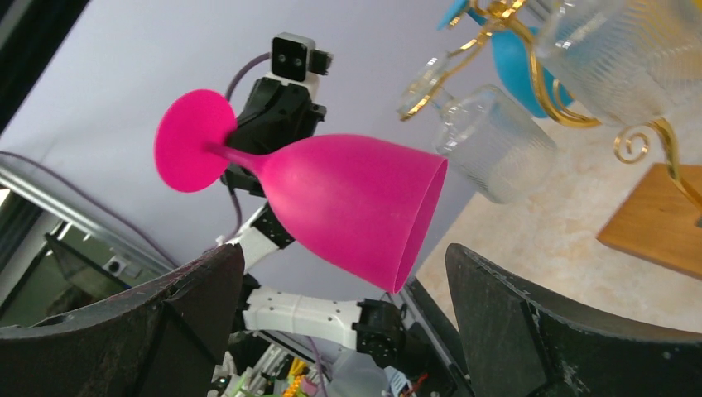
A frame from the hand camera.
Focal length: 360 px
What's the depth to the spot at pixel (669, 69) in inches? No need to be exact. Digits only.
8
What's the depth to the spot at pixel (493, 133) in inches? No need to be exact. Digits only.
10
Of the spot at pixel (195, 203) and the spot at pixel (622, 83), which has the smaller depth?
spot at pixel (622, 83)
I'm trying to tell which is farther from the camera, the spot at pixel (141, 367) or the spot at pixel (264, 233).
spot at pixel (264, 233)
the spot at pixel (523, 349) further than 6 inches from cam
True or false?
false
